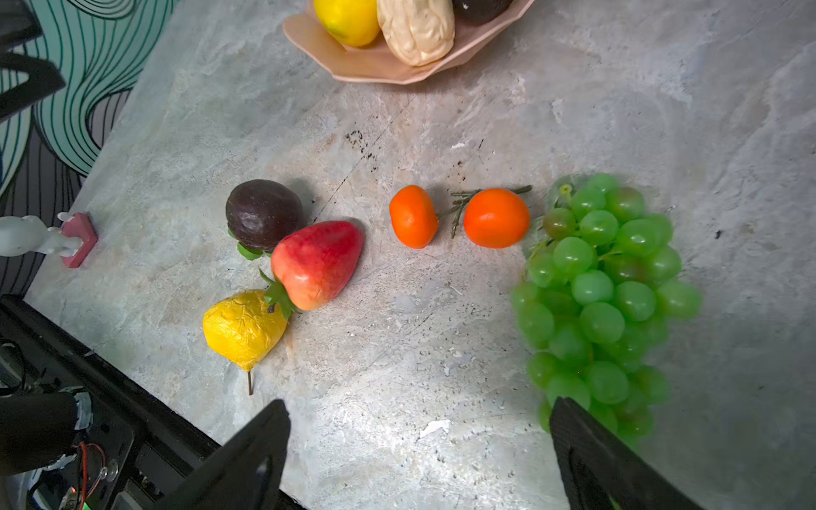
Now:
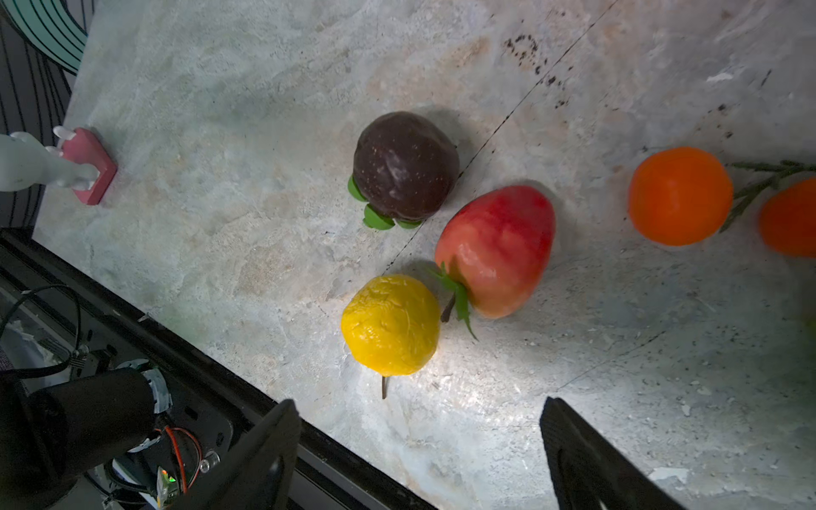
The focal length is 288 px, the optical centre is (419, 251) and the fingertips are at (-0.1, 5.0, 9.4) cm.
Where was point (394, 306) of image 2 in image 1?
[236, 303]
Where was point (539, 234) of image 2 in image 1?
[328, 246]
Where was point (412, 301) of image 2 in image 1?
[253, 301]
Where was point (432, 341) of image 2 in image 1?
[261, 327]
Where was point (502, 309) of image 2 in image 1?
[310, 302]
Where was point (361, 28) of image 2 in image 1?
[266, 134]
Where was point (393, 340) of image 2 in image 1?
[231, 327]
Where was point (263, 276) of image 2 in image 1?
[181, 307]
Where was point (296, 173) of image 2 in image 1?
[214, 229]
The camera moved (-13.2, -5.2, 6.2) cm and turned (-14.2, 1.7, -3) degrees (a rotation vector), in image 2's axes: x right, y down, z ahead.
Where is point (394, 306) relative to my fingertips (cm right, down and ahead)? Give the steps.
Same point in image 1: (236, 303)
Lens distortion: small
Corrected for the turn = (236, 303) rotated by (14.2, -1.7, 3) degrees = (225, 221)
Parallax in x = 225 - 394 = -169 px
Pixels from centre = 225 - 419 = -194 px
Depth = (focal length · move right - pixels from centre · move ahead) / parallax = (288 · (-13.2) - (-194) · 6.2) / (-169) = (-3801.6 - (-1202.8)) / (-169) = -2598.8 / (-169) = 15.4 cm
Right of the camera = (x - centre x) · depth / focal length = (394 - 419) · 15.4 / 288 = -1.3 cm
Down from the camera = (y - centre y) · depth / focal length = (306 - 251) · 15.4 / 288 = 2.9 cm
From the fingertips = (right, down, depth) - fingertips = (-1.3, 2.9, 15.4) - (-0.1, 5.0, 9.4) = (-1.2, -2.1, 6.0) cm
If I closed now, would that point be between the fingertips? no
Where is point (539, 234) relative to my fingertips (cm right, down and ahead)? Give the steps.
Same point in image 1: (328, 246)
Lens distortion: small
Corrected for the turn = (328, 246) rotated by (14.2, -1.7, 3) degrees = (317, 167)
Parallax in x = 317 - 539 = -222 px
Pixels from centre = 317 - 419 = -102 px
Depth = (focal length · move right - pixels from centre · move ahead) / parallax = (288 · (-13.2) - (-102) · 6.2) / (-222) = (-3801.6 - (-632.4)) / (-222) = -3169.2 / (-222) = 14.3 cm
Right of the camera = (x - centre x) · depth / focal length = (539 - 419) · 14.3 / 288 = 6.0 cm
Down from the camera = (y - centre y) · depth / focal length = (234 - 251) · 14.3 / 288 = -0.8 cm
From the fingertips = (right, down, depth) - fingertips = (6.0, -0.8, 14.3) - (-0.1, 5.0, 9.4) = (6.1, -5.8, 4.9) cm
If I closed now, would that point be between the fingertips? no
